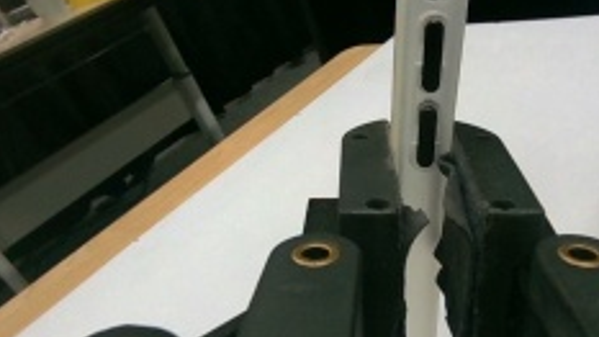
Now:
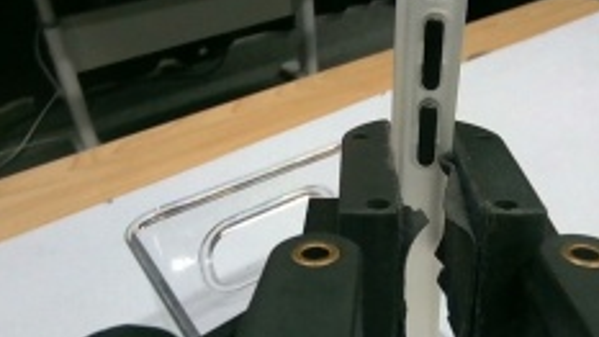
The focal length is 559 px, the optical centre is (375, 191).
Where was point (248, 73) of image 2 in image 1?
hidden
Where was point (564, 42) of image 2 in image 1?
[315, 117]
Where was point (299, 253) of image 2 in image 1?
on the gripper
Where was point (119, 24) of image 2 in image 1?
[30, 190]
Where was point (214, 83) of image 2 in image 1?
hidden
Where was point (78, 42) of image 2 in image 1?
out of view
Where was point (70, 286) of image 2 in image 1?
out of view
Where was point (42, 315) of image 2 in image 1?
out of view
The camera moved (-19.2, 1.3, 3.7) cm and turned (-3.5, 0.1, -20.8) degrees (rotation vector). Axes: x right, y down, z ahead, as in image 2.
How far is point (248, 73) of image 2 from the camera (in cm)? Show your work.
In image 1: hidden, so can't triangulate
Estimated depth: about 191.2 cm
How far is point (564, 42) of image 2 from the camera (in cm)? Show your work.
In image 1: (315, 117)
Lens distortion: small
Without the rotation = (315, 117) rotated by (3.5, -0.1, 20.8) degrees = (350, 66)
Parallax in x = 350 - 564 = -214 px
Pixels from centre = 350 - 375 = -25 px
Depth = (focal length * move right - pixels from centre * move ahead) / parallax = (559 * (-19.2) - (-25) * 3.7) / (-214) = (-10732.8 - (-92.5)) / (-214) = -10640.3 / (-214) = 49.7 cm
